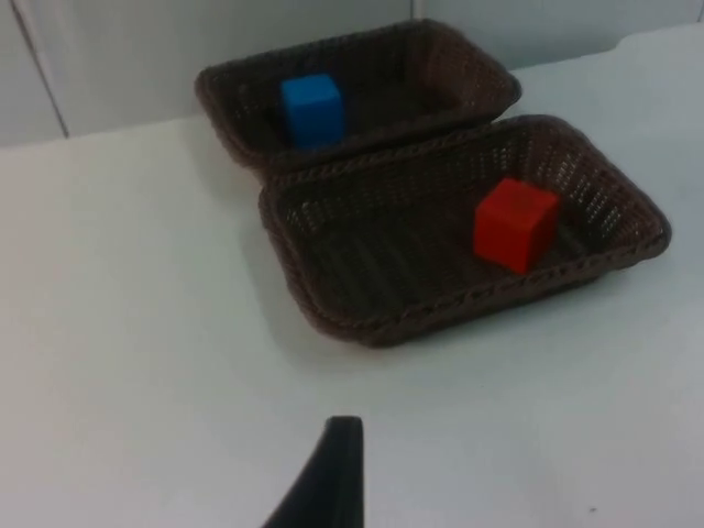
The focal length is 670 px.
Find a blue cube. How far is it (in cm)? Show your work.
Pixel: (311, 108)
Edges: (285, 117), (343, 106)
Span in the image = √((343 - 285)² + (117 - 106)²) = 59 px
Real span ≈ 5.8 cm
Depth = focal length · real span / span in the image = 670 · 5.8 / 59 = 65.9 cm
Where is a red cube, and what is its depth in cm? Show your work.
Pixel: (515, 224)
Edges: (496, 263), (531, 184)
Span in the image = √((531 - 496)² + (263 - 184)²) = 86 px
Real span ≈ 6.9 cm
Depth = focal length · real span / span in the image = 670 · 6.9 / 86 = 53.8 cm
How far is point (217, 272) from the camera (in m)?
0.586
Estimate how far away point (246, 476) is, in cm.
44.8
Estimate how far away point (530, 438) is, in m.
0.462
